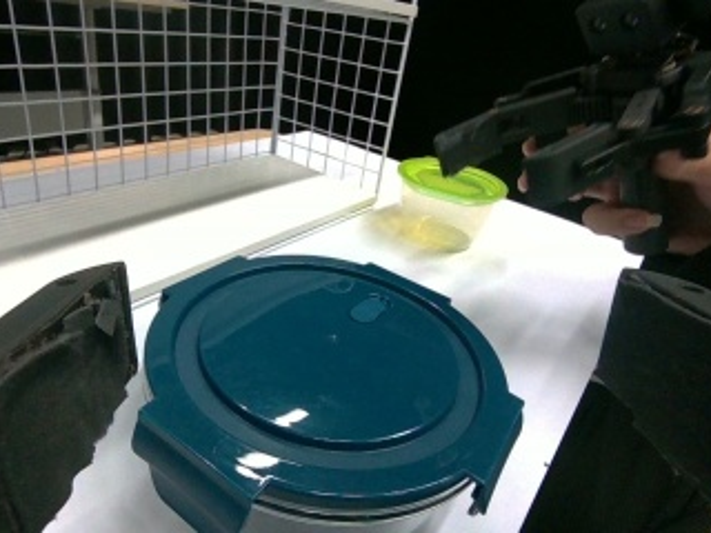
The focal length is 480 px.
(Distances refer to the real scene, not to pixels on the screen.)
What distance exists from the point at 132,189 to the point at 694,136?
409 millimetres

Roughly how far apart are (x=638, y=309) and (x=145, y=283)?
29.4 cm

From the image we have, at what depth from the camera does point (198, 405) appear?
0.520 feet

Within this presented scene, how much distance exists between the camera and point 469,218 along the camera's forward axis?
441mm

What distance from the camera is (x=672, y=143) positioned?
0.764 feet

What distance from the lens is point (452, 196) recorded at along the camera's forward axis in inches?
16.67

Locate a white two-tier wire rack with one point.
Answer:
[74, 143]

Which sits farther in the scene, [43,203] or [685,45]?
[43,203]

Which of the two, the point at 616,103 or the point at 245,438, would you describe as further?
the point at 616,103

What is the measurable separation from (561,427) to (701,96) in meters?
0.183

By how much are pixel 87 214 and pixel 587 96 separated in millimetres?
360

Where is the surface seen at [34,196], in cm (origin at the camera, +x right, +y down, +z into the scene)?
(-28.5, -6.2, 40.7)

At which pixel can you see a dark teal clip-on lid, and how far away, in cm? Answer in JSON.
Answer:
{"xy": [329, 376], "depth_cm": 18.2}

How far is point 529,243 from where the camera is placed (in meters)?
0.525

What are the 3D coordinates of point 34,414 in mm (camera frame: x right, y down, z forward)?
(-43, 20, 61)

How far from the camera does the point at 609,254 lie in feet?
1.756

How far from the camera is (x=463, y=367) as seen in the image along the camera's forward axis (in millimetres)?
207

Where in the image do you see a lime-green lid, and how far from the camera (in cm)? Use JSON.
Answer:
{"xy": [476, 185], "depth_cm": 46.5}

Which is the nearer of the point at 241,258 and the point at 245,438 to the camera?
the point at 245,438

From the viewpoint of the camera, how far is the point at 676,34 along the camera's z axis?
0.785ft
